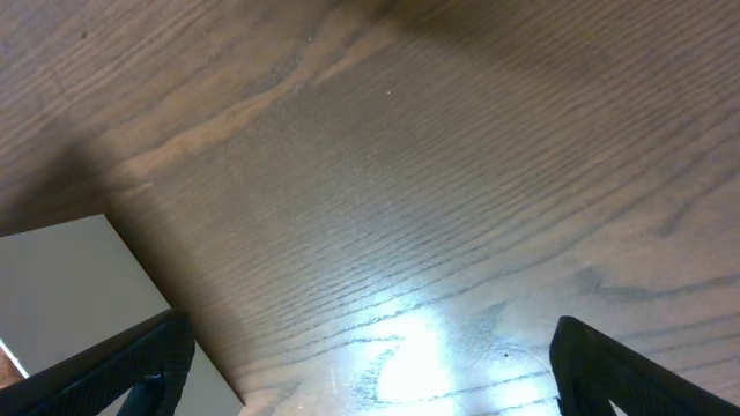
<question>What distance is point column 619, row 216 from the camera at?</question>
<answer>The depth of point column 619, row 216 is 225mm.</answer>
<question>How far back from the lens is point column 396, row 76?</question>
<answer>The z-distance from the camera to point column 396, row 76 is 233mm.</answer>
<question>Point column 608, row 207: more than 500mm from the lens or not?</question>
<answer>no</answer>
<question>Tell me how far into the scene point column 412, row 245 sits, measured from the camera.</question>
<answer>The camera depth at point column 412, row 245 is 250mm.</answer>
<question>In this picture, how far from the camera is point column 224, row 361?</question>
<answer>In this image, the depth of point column 224, row 361 is roughly 290mm.</answer>
